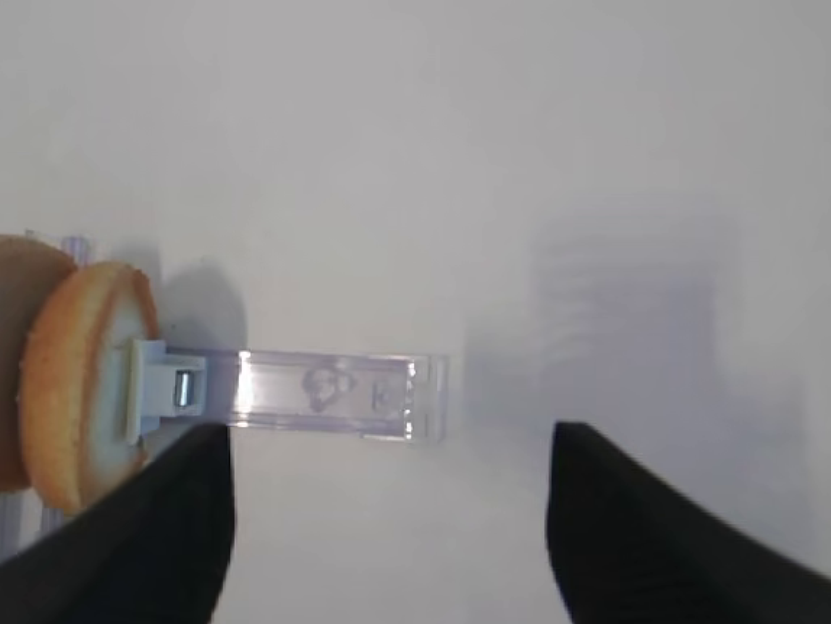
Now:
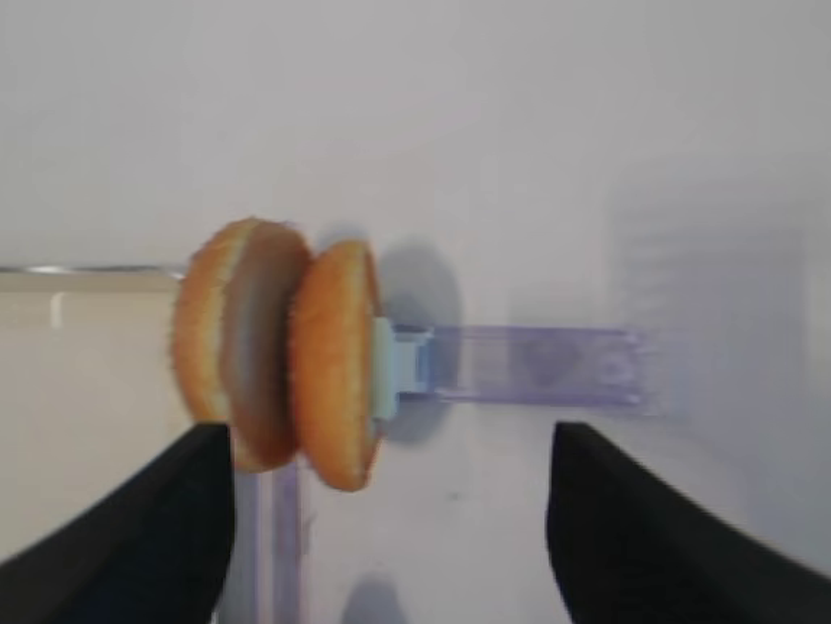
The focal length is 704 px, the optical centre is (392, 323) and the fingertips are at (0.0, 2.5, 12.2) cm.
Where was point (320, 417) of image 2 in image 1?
[36, 441]
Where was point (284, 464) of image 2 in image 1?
[22, 487]
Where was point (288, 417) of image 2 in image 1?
[17, 440]
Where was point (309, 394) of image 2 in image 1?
[27, 417]
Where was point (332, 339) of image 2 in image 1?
[54, 363]
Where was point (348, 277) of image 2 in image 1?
[83, 300]
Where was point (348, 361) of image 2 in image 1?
[69, 385]
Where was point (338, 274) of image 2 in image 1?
[73, 297]
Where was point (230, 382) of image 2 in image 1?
out of view
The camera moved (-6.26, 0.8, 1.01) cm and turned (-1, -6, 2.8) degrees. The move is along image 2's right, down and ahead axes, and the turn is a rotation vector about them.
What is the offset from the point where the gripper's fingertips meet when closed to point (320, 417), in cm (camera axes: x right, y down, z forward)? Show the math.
Same point in image 1: (36, 441)
Lens distortion: small
Without the rotation = (36, 441) rotated by (1, 6, -2.8) degrees = (131, 438)
Parallax in x = 131 − 320 = -189 px
Pixels from centre = 131 − 392 = -261 px
Depth = (focal length × move right − pixels from centre × move ahead) ÷ parallax = (704 × (-6.26) − (-261) × 1.01) ÷ (-189) = (-4407.04 − (-263.61)) ÷ (-189) = -4143.43 ÷ (-189) = 21.9 cm
Right of the camera = (x − centre x) × depth ÷ focal length = (320 − 392) × 21.9 ÷ 704 = -2.2 cm
Down from the camera = (y − centre y) × depth ÷ focal length = (417 − 323) × 21.9 ÷ 704 = 2.9 cm
Offset = (right, down, depth) − fingertips = (-2.2, 2.9, 21.9) − (0.0, 2.5, 12.2) = (-2.2, 0.4, 9.7) cm
Between the fingers? no
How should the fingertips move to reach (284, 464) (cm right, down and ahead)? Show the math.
Same point in image 1: (22, 487)
Lens distortion: small
Without the rotation = (22, 487) rotated by (1, 6, -2.8) degrees = (120, 482)
Parallax in x = 120 − 284 = -164 px
Pixels from centre = 120 − 392 = -272 px
Depth = (focal length × move right − pixels from centre × move ahead) ÷ parallax = (704 × (-6.26) − (-272) × 1.01) ÷ (-164) = (-4407.04 − (-274.72)) ÷ (-164) = -4132.32 ÷ (-164) = 25.2 cm
Right of the camera = (x − centre x) × depth ÷ focal length = (284 − 392) × 25.2 ÷ 704 = -3.9 cm
Down from the camera = (y − centre y) × depth ÷ focal length = (464 − 323) × 25.2 ÷ 704 = 5.0 cm
Offset = (right, down, depth) − fingertips = (-3.9, 5.0, 25.2) − (0.0, 2.5, 12.2) = (-3.9, 2.5, 13.0) cm
Between the fingers? no
